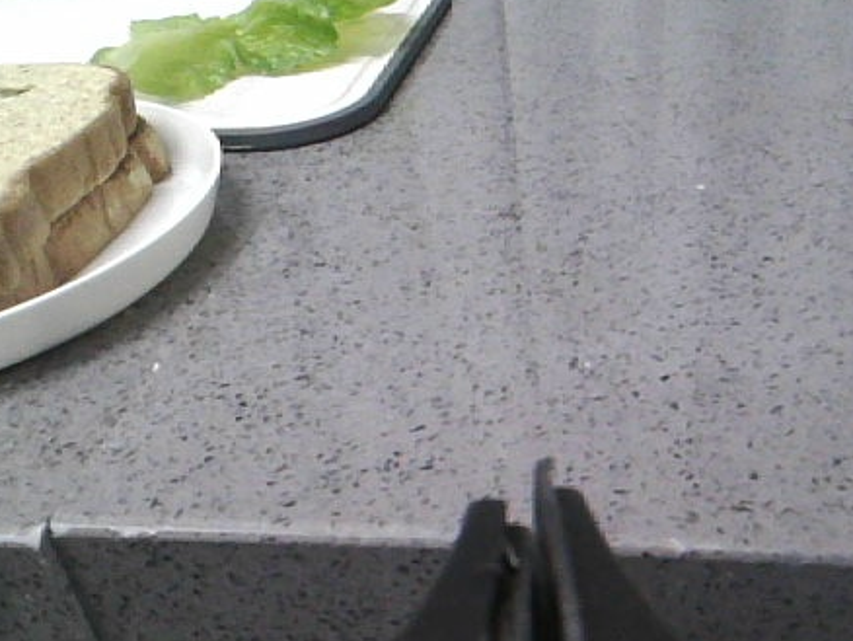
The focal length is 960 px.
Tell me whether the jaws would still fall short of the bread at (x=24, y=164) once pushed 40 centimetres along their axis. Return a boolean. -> false
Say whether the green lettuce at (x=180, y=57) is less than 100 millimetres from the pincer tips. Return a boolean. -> false
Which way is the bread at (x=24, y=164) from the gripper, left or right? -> left
